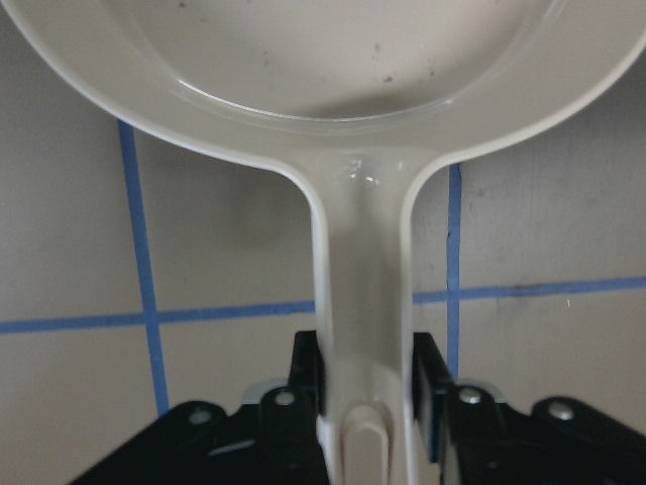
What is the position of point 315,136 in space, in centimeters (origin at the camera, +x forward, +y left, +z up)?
(17.8, 0.6, 3.9)

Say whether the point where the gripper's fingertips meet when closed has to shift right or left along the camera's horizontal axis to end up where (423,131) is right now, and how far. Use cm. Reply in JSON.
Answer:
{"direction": "right", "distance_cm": 2.3}

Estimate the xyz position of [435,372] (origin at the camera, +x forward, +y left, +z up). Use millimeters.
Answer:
(126, -28, -35)

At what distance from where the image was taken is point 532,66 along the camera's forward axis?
18.0cm

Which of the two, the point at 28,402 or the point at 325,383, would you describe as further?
the point at 28,402

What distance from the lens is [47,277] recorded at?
34.5cm

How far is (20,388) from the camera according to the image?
36.3cm

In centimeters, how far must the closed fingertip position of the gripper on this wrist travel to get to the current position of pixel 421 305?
23.0

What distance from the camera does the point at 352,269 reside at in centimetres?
14.9

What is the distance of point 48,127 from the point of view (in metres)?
0.32

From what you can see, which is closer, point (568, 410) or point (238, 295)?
point (568, 410)

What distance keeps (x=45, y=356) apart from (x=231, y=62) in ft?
0.96

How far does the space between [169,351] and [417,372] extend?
0.28m

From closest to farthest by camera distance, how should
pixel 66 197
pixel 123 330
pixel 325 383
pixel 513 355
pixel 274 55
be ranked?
pixel 325 383 < pixel 274 55 < pixel 66 197 < pixel 123 330 < pixel 513 355

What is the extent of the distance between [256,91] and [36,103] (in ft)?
0.69

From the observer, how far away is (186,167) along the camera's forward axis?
0.34 metres

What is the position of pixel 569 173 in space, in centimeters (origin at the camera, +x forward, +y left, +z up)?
(36.7, -18.6, 5.3)

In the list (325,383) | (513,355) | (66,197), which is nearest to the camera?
(325,383)

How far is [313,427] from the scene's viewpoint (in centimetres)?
9.5

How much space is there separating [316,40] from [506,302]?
28.0 centimetres

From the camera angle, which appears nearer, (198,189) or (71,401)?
(198,189)

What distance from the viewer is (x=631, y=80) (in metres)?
0.35

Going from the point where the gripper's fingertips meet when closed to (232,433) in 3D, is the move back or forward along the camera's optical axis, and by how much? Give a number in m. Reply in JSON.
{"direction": "back", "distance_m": 0.055}

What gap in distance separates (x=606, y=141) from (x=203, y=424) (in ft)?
1.23

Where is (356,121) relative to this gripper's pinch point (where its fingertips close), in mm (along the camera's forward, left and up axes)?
(38, 1, 88)

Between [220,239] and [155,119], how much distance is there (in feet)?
0.69

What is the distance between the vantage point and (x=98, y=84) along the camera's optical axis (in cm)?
14.7
